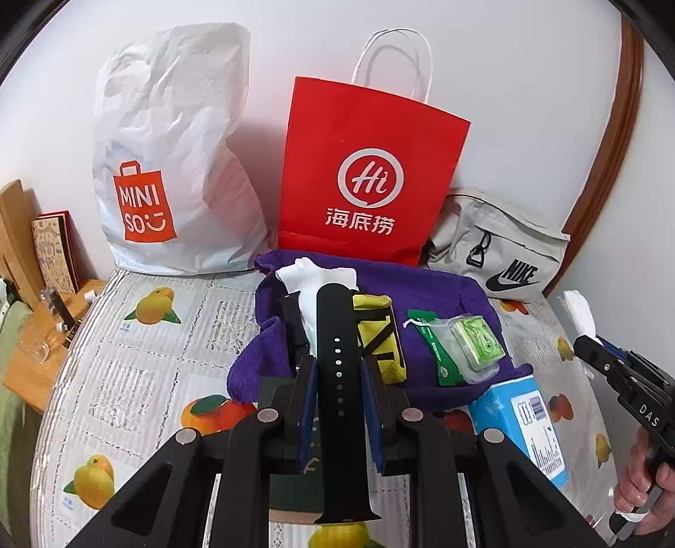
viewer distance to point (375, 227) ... 38 cm
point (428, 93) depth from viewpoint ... 36 cm
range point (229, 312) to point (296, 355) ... 11 cm
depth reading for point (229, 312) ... 32 cm
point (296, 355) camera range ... 27 cm
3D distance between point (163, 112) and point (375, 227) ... 31 cm
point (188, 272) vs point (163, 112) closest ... point (163, 112)
